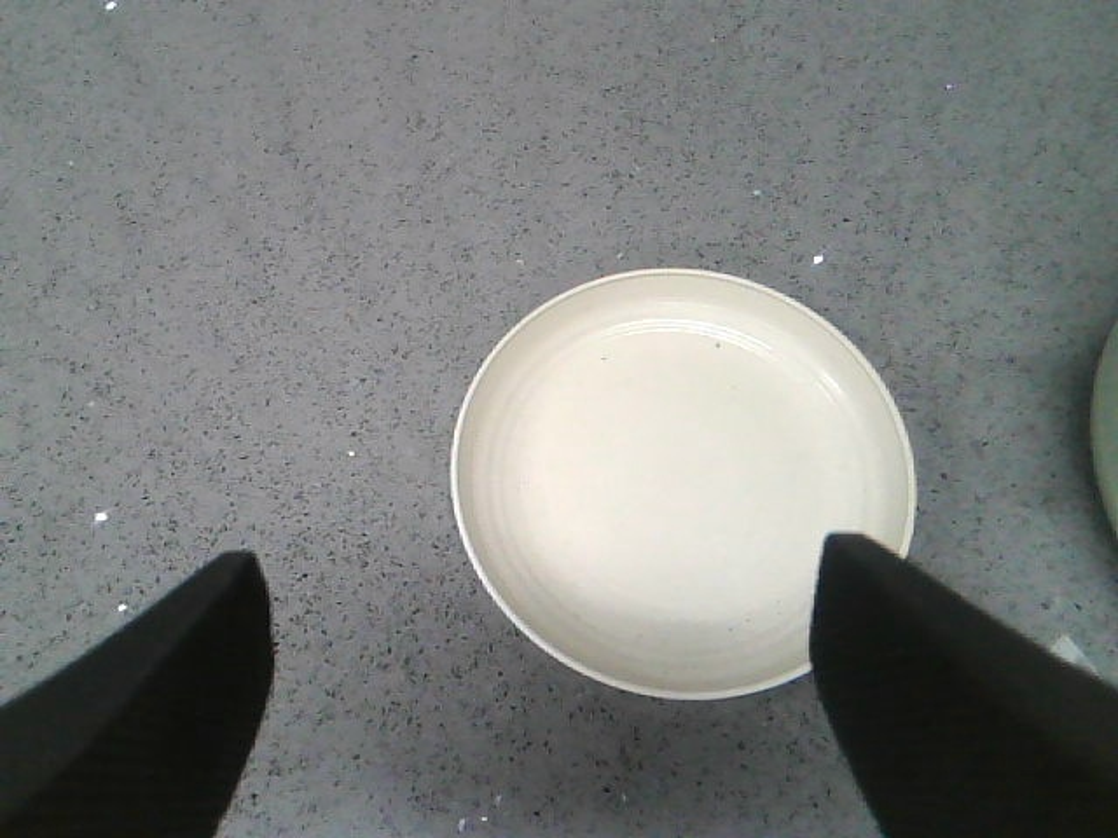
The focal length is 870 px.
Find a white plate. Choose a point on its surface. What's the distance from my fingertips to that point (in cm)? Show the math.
Where the fingertips would meet: pixel (539, 598), depth ≈ 12.0 cm
White plate: pixel (669, 435), depth ≈ 39.3 cm
Ahead = object depth - fingertip depth = 39.3 - 12.0 = 27.3 cm
Right of the fingertips ≈ 6.0 cm
Down from the fingertips ≈ -0.6 cm
Straight-line distance = √(ahead² + right² + down²) = √(27.3² + 6.0² + (-0.6)²) = 28.0 cm
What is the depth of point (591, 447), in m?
0.392
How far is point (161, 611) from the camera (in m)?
0.099
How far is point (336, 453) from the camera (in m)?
0.411
